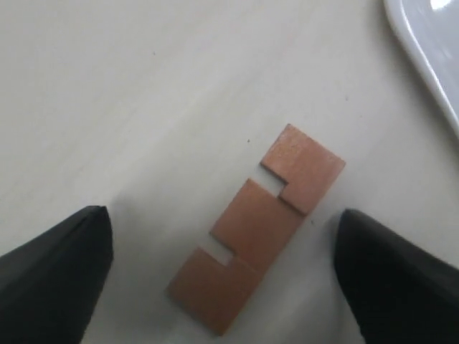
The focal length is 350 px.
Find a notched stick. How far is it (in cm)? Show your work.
Pixel: (258, 237)
Edge pixels: (192, 315), (317, 142)
Apparent size = sqrt((317 - 192)^2 + (315 - 142)^2) = 213 px
True size: about 7.8 cm
Depth = focal length * true size / apparent size = 350 * 7.8 / 213 = 12.8 cm
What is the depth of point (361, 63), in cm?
13.6
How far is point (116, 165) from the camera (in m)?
0.139
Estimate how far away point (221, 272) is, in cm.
13.0
